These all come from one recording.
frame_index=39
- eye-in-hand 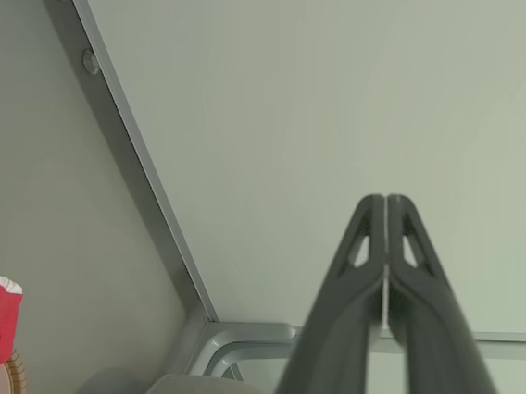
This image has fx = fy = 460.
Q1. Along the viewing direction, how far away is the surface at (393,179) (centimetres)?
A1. 66.3 centimeters

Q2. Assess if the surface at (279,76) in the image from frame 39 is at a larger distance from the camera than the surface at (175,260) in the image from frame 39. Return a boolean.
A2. False

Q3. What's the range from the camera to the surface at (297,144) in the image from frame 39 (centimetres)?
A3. 67.8 centimeters

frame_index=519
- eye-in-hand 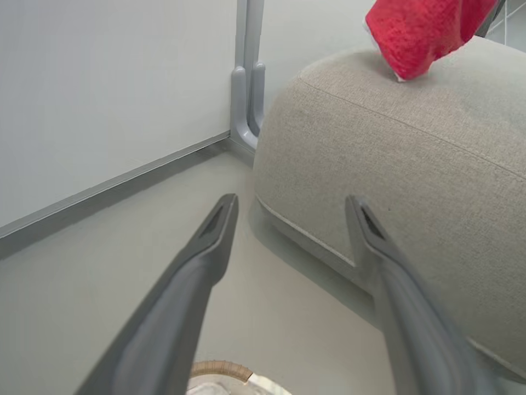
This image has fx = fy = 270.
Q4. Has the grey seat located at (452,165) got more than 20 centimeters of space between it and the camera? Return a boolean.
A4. True

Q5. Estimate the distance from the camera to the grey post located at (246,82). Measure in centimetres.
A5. 66.2 centimeters

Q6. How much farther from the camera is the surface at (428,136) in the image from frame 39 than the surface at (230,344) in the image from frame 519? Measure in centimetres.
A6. 18.9 centimeters

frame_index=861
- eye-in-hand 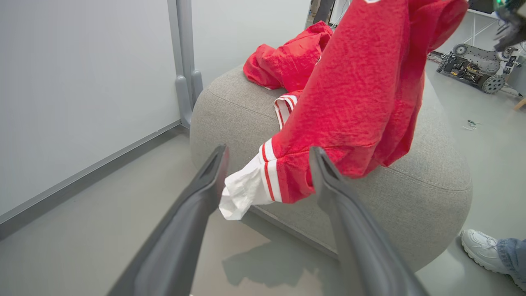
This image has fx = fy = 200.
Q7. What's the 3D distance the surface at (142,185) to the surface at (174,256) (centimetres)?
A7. 63.7 centimeters

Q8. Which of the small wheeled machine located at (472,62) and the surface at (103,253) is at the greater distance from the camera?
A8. The small wheeled machine located at (472,62)

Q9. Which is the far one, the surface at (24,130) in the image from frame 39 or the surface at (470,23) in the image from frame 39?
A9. The surface at (24,130) in the image from frame 39

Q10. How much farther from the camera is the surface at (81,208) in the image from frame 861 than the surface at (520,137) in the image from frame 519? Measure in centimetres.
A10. 23.9 centimeters

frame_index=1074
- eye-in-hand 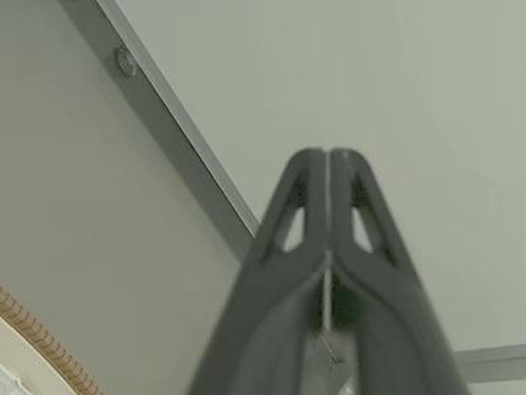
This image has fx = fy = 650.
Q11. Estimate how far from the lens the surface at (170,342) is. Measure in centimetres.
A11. 79.1 centimeters

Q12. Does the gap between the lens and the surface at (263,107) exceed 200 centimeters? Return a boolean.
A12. False

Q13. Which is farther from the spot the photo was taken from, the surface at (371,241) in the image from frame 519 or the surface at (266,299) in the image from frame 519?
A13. The surface at (266,299) in the image from frame 519

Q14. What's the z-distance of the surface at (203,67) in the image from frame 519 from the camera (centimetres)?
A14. 54.5 centimeters

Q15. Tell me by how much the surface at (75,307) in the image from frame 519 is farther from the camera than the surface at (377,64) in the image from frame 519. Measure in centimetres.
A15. 6.7 centimeters

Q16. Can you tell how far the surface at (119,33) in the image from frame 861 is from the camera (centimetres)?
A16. 45.5 centimeters

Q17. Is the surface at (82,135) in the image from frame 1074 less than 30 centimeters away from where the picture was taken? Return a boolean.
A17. False

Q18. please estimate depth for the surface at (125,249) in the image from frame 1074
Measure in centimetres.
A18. 75.7 centimeters

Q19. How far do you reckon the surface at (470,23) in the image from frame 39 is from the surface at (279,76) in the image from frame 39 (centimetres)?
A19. 25.8 centimeters

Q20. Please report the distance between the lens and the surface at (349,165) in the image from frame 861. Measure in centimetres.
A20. 19.6 centimeters

